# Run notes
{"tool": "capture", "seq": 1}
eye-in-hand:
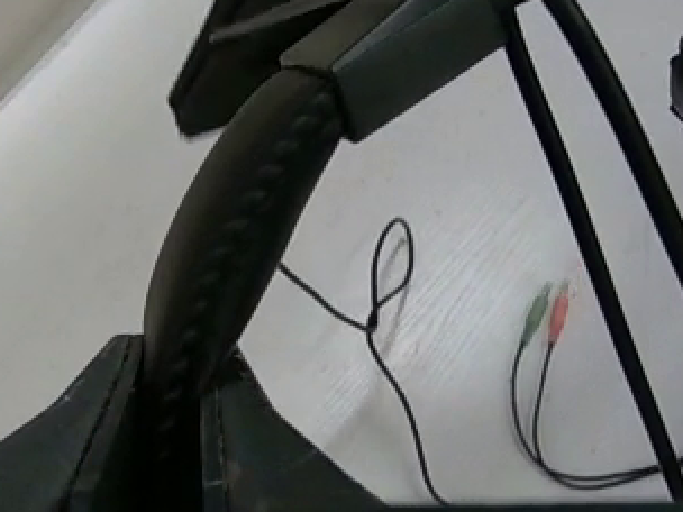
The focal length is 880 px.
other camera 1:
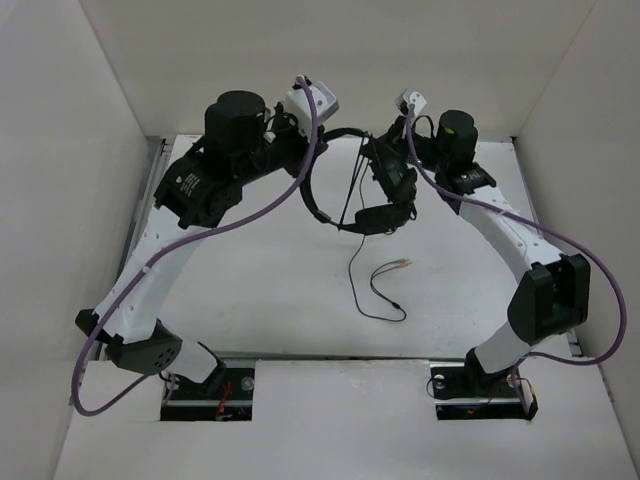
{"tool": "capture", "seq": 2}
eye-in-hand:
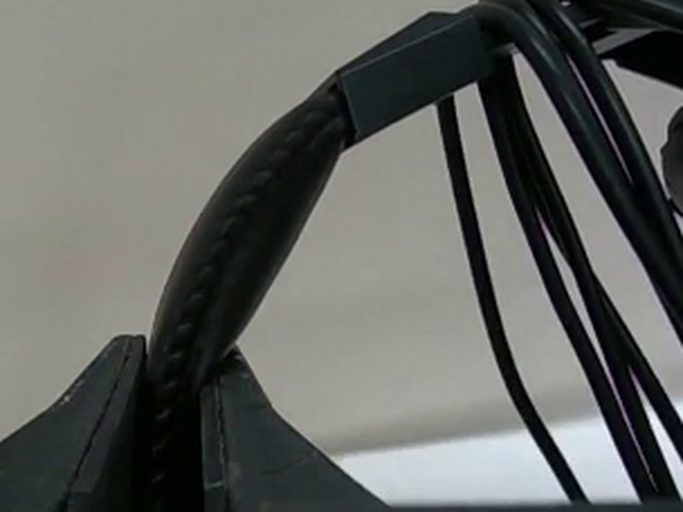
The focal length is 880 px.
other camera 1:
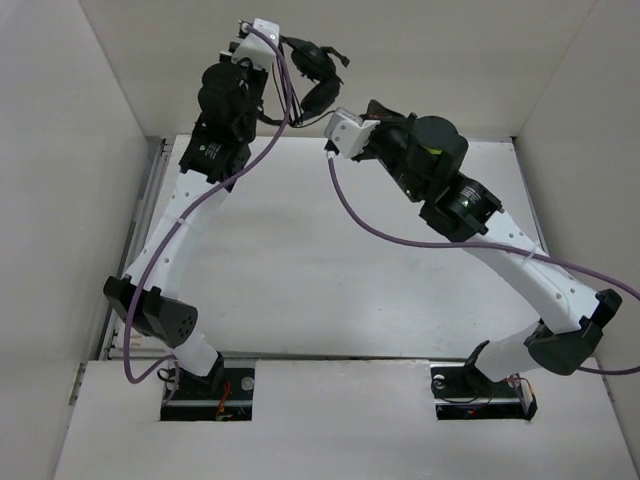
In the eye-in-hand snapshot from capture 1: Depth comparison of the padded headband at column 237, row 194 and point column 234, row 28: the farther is point column 234, row 28.
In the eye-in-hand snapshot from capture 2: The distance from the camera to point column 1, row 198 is 50.1 centimetres.
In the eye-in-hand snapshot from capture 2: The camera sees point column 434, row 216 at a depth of 53.6 centimetres.
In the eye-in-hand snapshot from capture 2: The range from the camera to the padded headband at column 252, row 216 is 12.4 centimetres.
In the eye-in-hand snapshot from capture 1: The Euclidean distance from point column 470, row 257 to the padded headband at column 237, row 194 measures 53.1 centimetres.
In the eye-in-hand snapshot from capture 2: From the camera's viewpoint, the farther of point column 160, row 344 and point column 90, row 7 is point column 90, row 7.
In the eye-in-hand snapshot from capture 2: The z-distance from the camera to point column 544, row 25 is 13.9 centimetres.
